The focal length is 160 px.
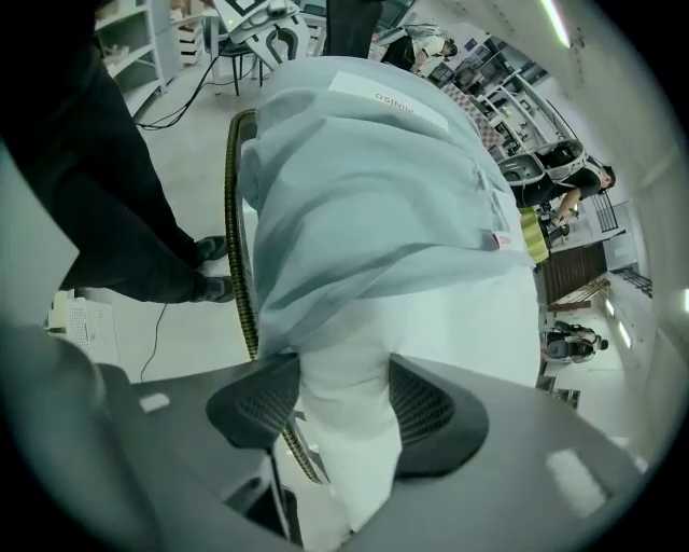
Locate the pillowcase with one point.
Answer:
(366, 182)

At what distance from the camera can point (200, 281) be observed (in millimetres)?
575

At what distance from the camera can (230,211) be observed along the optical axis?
16.7 cm

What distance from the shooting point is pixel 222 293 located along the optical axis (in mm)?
656

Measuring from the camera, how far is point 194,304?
0.642 meters

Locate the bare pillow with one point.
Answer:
[453, 322]

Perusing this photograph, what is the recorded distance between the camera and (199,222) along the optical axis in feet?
2.274

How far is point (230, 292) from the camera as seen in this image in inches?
27.13

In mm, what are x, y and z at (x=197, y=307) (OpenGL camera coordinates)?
(-731, -158, -645)

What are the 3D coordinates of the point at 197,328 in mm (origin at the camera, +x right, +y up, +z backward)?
(-729, -260, -630)

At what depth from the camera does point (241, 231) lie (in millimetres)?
179

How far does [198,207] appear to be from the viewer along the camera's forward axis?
0.695m
